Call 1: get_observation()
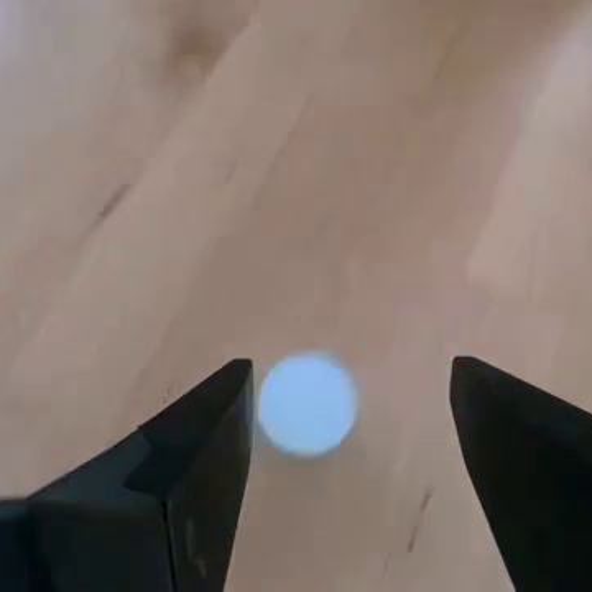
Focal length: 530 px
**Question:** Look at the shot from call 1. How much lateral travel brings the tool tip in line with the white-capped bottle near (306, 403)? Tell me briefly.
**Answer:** Close to 0.5 inches to the left.

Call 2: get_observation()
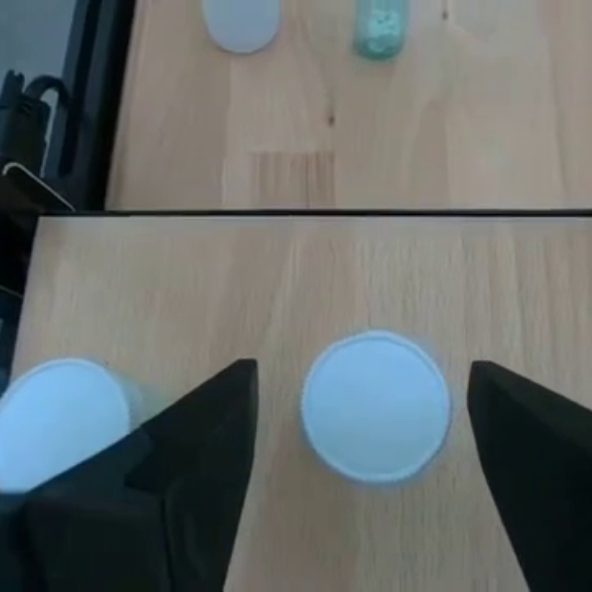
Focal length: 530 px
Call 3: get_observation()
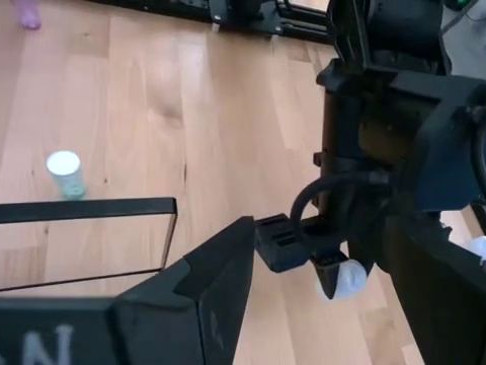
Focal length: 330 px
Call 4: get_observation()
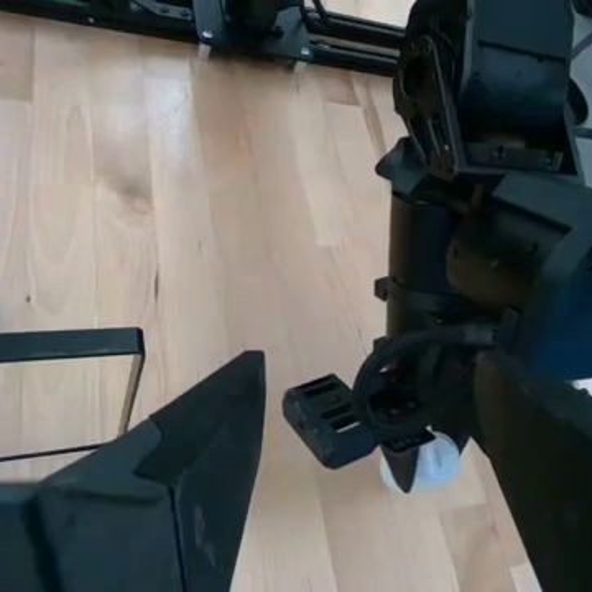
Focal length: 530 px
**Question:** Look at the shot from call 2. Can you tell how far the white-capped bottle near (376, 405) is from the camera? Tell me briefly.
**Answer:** The camera is 3.7 inches from the white-capped bottle near (376, 405).

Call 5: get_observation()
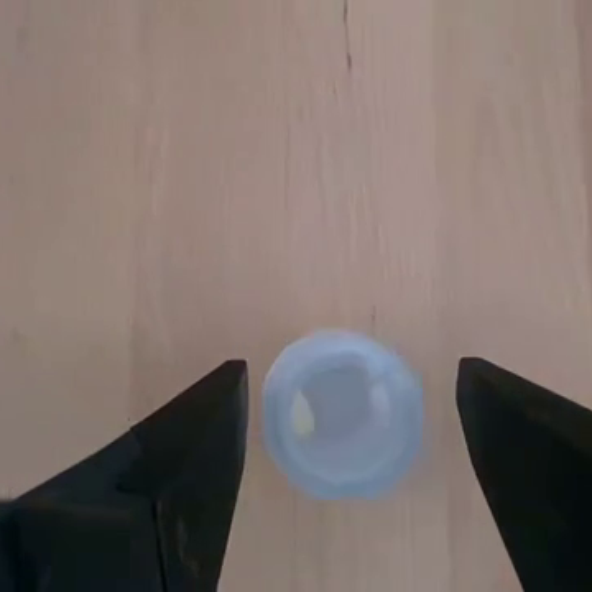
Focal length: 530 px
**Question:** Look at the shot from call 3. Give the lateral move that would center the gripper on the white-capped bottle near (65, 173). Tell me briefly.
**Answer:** About 8.3 inches to the left.

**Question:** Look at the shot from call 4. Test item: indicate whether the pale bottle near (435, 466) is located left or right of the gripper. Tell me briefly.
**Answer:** Confirmed: right.

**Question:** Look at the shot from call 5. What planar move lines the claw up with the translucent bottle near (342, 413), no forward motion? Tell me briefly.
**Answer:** Correction is 0.1 inches to the left and 1.3 inches down.

